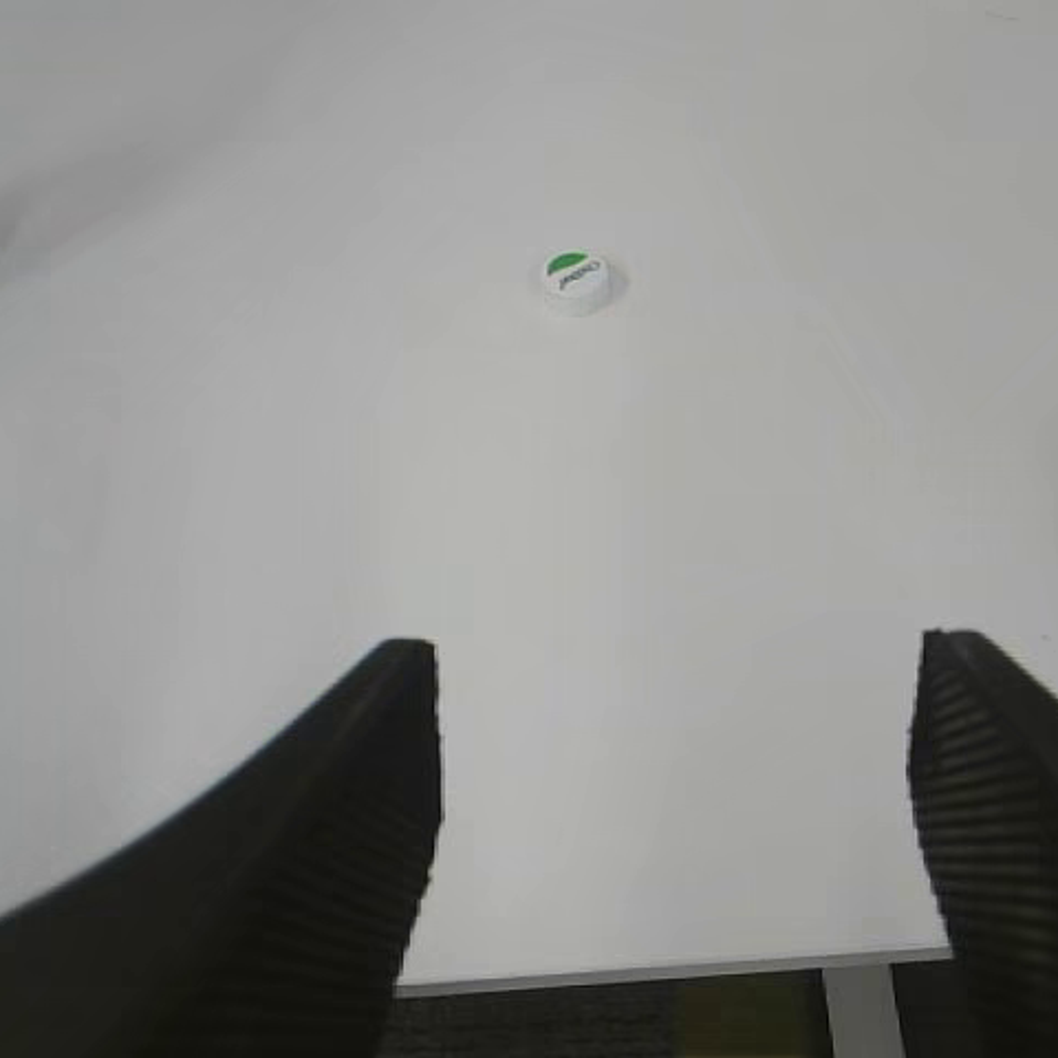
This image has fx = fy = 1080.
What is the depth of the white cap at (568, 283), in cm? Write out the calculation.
Actual span ≈ 3.3 cm
Opposite edges: (543, 283), (609, 283)
Span in the image = 609 − 543 = 66 px
Depth = focal length × actual span / span in the image = 1080 × 3.3 / 66 = 54.0 cm
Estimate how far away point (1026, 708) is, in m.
0.098
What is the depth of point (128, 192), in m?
0.582
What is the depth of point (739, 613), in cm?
43.4
